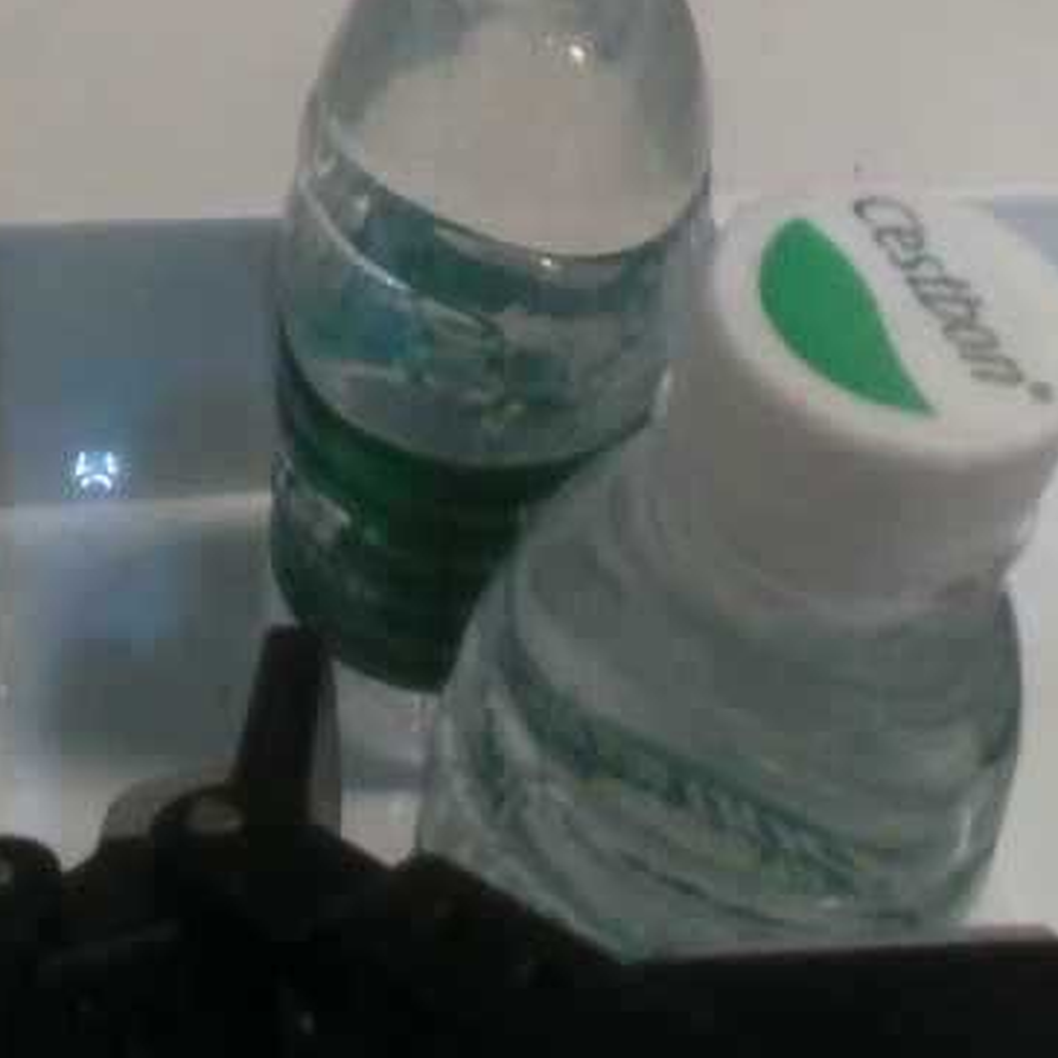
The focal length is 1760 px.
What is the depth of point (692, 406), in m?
0.148
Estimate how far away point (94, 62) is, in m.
0.457
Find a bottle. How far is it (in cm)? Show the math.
Location: (733, 700)
Opposite edges: (534, 528), (1012, 622)
Size in the image = sqrt((1012 - 534)**2 + (622 - 528)**2) = 487 px
Actual size ~ 4.6 cm
Distance = focal length * actual size / size in the image = 1760 * 4.6 / 487 = 16.6 cm
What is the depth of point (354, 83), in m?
0.226
